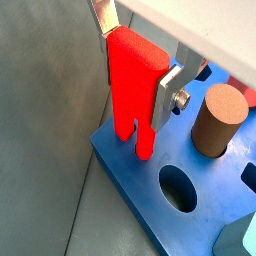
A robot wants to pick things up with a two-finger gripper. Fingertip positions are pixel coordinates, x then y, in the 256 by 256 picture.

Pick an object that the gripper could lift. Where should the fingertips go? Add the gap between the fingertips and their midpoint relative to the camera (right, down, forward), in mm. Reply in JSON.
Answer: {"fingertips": [[189, 108], [242, 146]], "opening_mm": 62, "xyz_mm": [102, -3, 178]}

